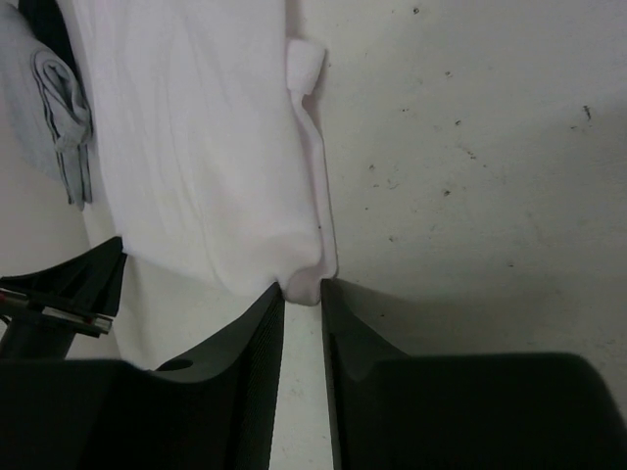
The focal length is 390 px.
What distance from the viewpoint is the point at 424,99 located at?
10.1cm

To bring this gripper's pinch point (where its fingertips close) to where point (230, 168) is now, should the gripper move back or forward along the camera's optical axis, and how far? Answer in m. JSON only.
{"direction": "forward", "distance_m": 0.024}

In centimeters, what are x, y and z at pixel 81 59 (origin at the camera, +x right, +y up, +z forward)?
(-24.4, 18.8, 39.8)

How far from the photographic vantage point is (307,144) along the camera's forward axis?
136mm

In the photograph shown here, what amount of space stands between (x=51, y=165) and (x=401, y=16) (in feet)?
1.883

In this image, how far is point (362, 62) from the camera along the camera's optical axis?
0.114 metres

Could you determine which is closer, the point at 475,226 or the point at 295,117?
the point at 475,226

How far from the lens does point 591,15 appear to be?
0.231 feet

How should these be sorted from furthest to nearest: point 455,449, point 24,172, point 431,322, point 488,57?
1. point 24,172
2. point 431,322
3. point 488,57
4. point 455,449

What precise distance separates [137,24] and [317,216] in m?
0.206

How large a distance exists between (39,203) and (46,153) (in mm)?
206

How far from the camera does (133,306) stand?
0.473 m

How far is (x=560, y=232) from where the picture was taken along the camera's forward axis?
0.082 meters

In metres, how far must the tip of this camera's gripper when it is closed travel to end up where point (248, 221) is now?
0.041

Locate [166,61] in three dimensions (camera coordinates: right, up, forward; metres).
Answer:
(-0.085, 0.101, 0.218)

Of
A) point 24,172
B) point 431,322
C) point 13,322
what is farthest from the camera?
point 24,172

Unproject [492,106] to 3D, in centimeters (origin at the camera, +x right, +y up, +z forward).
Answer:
(4.1, 3.0, 8.8)

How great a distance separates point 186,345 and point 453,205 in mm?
284

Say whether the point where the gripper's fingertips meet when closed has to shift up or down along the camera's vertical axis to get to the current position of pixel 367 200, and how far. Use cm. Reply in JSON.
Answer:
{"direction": "up", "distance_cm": 3.2}

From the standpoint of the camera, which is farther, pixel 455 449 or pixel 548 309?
pixel 548 309

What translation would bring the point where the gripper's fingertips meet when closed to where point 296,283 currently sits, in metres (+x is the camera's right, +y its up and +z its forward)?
(-0.002, 0.002, 0.002)

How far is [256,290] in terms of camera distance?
168mm

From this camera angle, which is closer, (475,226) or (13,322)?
(475,226)

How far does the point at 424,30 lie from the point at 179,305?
0.279 m

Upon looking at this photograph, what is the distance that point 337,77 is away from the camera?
0.123 meters

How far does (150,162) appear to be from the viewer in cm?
27.5

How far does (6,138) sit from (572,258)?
0.836 m
